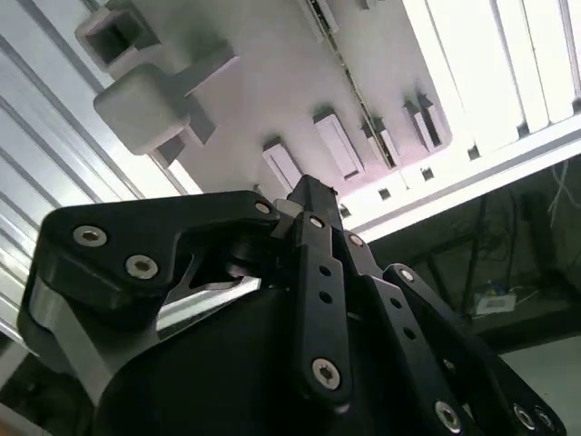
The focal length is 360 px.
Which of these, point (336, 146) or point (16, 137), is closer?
point (336, 146)

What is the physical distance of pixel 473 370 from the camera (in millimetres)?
93

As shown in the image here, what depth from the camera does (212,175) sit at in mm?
312

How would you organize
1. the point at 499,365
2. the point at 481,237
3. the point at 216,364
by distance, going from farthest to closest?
the point at 481,237, the point at 499,365, the point at 216,364

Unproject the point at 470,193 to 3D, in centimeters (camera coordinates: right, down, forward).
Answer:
(16.1, -1.9, 31.7)

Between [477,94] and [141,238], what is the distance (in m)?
0.282

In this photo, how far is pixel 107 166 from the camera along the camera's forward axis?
32.2cm

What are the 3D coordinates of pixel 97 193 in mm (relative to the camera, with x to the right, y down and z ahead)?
(-180, -21, 337)

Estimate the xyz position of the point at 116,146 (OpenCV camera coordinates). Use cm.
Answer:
(-15.0, -5.9, 31.1)

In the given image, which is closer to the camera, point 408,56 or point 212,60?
point 212,60

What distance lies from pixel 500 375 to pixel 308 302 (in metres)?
0.055

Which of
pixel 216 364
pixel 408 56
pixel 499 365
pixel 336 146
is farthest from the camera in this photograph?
pixel 336 146

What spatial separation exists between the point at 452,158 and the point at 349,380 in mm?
280

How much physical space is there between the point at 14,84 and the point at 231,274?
11.59 inches

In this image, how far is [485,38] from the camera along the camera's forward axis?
25.4cm

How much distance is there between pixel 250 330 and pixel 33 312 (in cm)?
4.9

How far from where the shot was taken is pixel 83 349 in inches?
2.72

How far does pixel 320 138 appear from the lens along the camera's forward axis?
0.289 meters

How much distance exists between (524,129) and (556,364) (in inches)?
62.24

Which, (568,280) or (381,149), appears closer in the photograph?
(381,149)

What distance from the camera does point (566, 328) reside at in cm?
146.5

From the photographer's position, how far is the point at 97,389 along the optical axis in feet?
0.215

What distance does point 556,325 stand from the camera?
4.822 feet
